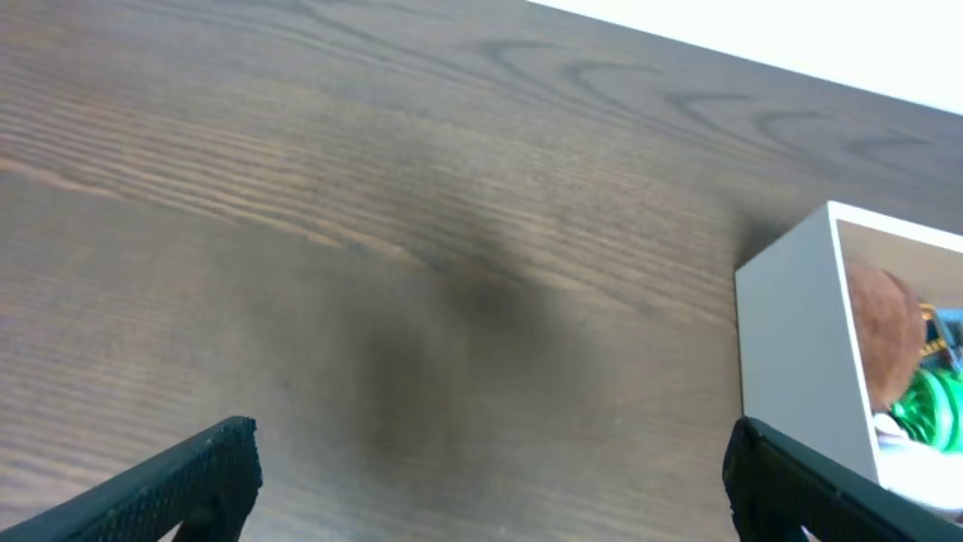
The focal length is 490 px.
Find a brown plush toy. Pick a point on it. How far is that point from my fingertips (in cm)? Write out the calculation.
Where the fingertips would meet: at (480, 445), depth: about 9.5 cm
Brown plush toy: at (888, 315), depth: about 29.5 cm
Ahead = object depth - fingertip depth = 29.5 - 9.5 = 20.0 cm
Right of the fingertips: about 24.7 cm
Down from the fingertips: about -0.7 cm
Distance = sqrt(ahead^2 + right^2 + down^2) = sqrt(20.0^2 + 24.7^2 + (-0.7)^2) = 31.8 cm
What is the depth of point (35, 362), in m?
0.283
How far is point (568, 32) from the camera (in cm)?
51.5
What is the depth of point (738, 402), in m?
0.347
